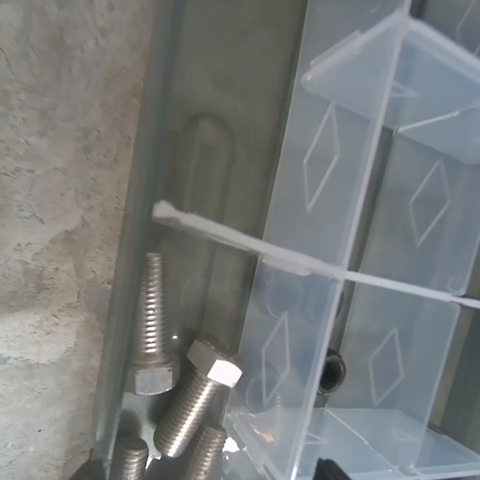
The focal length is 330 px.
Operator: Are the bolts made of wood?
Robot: No, they look like metal.
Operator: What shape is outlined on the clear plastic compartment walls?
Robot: Diamond
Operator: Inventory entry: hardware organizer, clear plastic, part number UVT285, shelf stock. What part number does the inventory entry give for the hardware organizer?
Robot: The part number given is UVT285.
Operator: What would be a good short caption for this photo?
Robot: Metal bolts in a divided plastic organizer
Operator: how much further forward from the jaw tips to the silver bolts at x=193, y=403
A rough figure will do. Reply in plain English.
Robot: Something like 0.04 m.
